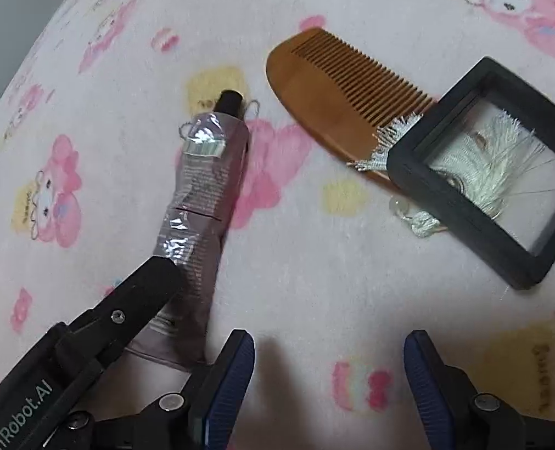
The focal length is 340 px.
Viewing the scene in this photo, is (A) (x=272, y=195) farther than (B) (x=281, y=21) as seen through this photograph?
No

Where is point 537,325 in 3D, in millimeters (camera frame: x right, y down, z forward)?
(91, 35, 90)

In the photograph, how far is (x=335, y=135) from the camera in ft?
0.46

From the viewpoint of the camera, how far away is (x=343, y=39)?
160 mm

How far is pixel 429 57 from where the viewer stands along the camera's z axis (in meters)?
0.14

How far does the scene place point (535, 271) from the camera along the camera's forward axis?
0.275 feet

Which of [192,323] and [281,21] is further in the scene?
[281,21]

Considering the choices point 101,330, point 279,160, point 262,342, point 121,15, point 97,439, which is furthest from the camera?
point 121,15

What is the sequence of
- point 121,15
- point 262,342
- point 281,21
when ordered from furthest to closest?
point 121,15
point 281,21
point 262,342

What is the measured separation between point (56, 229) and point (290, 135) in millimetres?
170

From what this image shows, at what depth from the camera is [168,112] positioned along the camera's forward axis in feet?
0.61

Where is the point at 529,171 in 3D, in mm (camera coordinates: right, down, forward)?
(98, -23, 106)

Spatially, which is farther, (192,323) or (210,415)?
(192,323)

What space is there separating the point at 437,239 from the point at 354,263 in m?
0.03

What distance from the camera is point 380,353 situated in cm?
11.2

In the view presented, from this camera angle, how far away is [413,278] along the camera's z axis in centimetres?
11.6

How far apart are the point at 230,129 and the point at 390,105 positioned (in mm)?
78

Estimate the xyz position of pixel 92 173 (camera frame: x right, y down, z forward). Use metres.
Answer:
(-0.123, -0.035, 0.199)

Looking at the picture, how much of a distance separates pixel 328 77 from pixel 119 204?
13.2cm

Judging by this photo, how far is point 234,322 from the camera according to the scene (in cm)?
13.5

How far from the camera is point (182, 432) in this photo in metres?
0.07

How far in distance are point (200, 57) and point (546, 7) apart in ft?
0.71

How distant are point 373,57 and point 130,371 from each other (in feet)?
0.65
